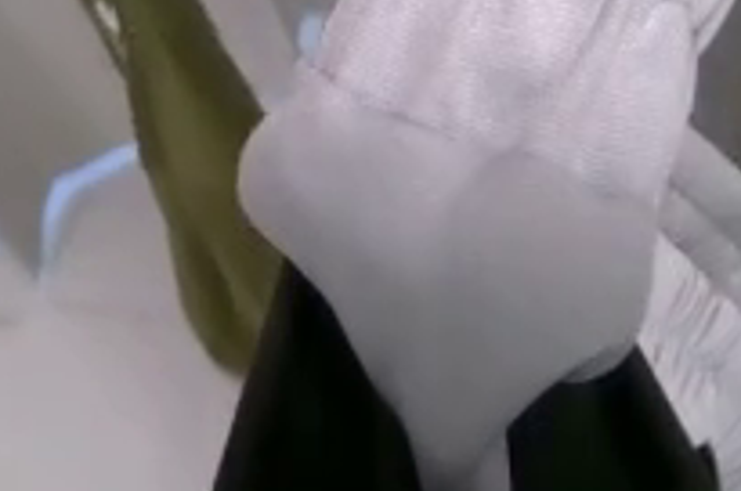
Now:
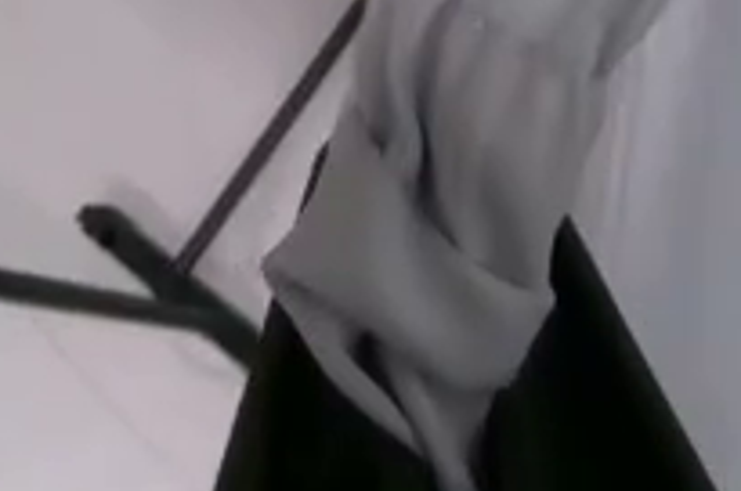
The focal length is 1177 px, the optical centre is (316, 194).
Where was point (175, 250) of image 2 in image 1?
out of view
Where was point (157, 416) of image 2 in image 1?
out of view
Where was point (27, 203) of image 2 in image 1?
out of view
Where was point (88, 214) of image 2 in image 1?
out of view
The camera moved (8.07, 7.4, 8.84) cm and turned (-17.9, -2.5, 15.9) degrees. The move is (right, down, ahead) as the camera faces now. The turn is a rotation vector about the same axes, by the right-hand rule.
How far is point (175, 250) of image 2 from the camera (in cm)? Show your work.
Same point in image 1: out of view, so can't triangulate
Estimated depth ~ 124.6 cm
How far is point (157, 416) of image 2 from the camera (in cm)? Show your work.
Same point in image 1: out of view, so can't triangulate
Estimated depth ~ 122.1 cm
